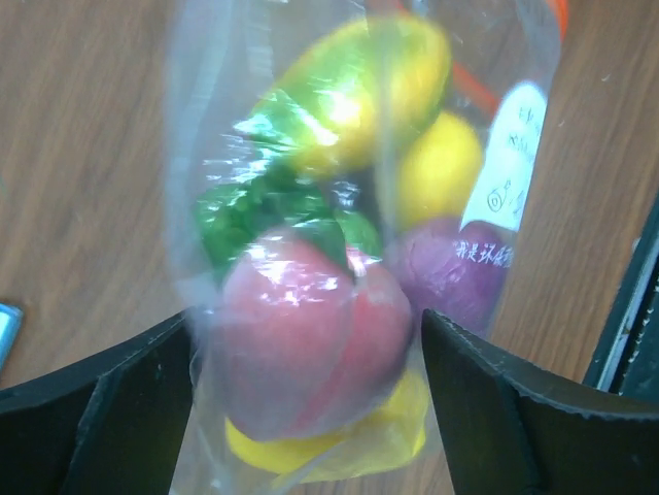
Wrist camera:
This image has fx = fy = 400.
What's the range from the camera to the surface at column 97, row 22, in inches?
Roughly 10.3 inches from the viewpoint.

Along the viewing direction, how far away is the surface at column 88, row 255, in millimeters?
Roughly 262 millimeters.

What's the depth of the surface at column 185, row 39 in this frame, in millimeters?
267 millimeters or so.

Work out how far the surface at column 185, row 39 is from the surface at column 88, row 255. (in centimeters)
Roughly 15.8 centimeters in a straight line.

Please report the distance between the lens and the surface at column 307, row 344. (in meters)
The camera is 0.125 meters from the surface at column 307, row 344.

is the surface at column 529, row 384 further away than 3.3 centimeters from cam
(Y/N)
Y

